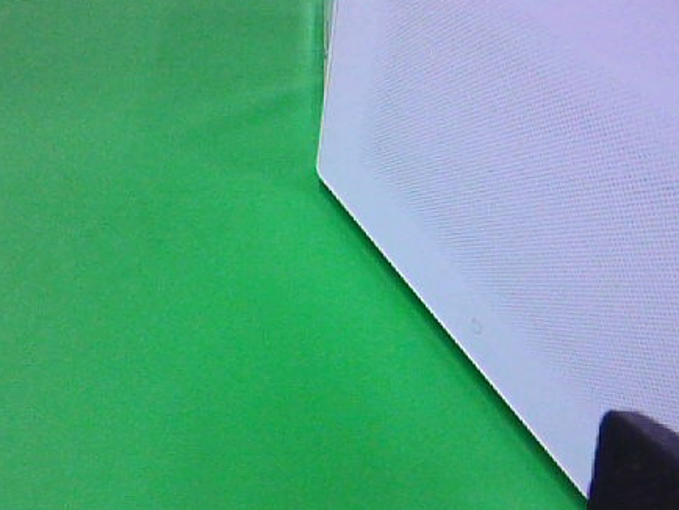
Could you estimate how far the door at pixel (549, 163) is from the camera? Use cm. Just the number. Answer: 31.5
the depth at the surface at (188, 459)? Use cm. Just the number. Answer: 37.3
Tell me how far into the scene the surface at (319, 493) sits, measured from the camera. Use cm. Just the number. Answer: 36.7
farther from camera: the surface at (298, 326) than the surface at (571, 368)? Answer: yes
